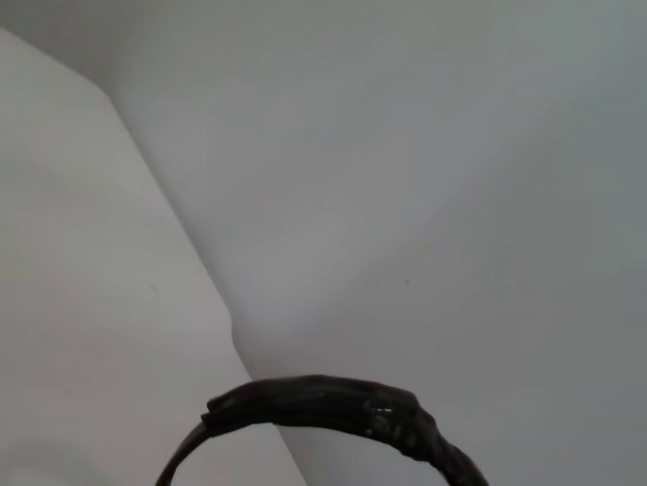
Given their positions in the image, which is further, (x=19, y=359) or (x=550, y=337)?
(x=550, y=337)

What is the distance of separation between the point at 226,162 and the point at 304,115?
0.106 m

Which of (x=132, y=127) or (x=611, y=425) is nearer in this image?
(x=611, y=425)

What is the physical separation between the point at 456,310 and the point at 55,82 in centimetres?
52.1

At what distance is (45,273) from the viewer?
41.7 cm

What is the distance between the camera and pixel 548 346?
446mm

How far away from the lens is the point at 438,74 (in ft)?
1.830

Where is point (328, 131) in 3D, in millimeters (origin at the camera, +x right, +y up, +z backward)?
(-2, 113, -610)

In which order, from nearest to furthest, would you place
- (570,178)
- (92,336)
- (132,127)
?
(92,336)
(570,178)
(132,127)

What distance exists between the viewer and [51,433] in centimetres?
31.7

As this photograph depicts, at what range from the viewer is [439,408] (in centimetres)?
47.6

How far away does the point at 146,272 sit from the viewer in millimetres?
525

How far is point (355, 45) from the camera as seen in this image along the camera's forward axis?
61.9 centimetres

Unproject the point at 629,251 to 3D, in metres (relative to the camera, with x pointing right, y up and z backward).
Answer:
(0.210, -0.005, -0.434)

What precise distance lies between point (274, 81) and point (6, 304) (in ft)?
1.285

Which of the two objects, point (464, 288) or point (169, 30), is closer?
point (464, 288)

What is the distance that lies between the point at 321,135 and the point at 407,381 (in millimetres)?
259

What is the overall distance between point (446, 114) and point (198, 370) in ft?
0.988

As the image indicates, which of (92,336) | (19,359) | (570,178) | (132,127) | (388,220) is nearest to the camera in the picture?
(19,359)

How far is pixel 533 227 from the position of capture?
474 mm

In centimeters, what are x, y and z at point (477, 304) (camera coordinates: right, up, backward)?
(11.6, -4.7, -48.2)

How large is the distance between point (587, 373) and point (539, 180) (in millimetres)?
150

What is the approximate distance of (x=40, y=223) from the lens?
0.460 m
